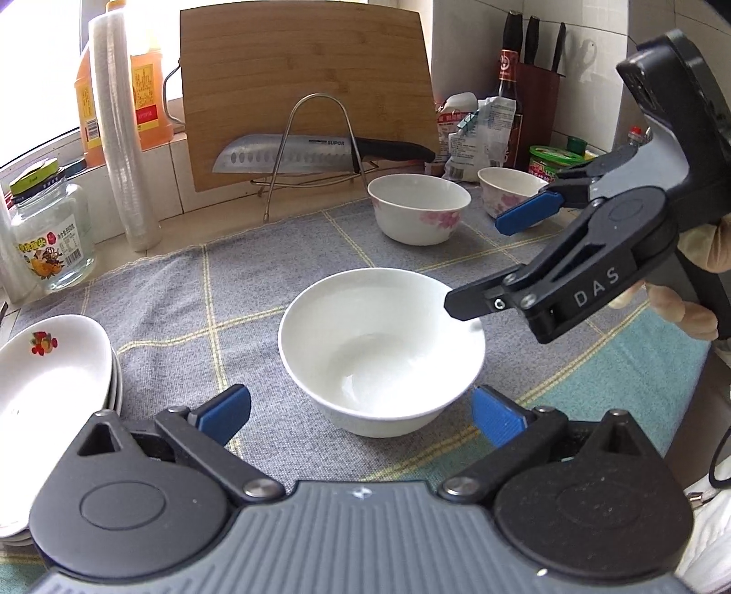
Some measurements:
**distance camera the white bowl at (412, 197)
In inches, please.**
15.3in

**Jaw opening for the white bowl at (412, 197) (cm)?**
8.6cm

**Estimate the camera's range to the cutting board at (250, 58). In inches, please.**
12.5in

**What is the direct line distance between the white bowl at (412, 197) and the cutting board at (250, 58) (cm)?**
27.0cm

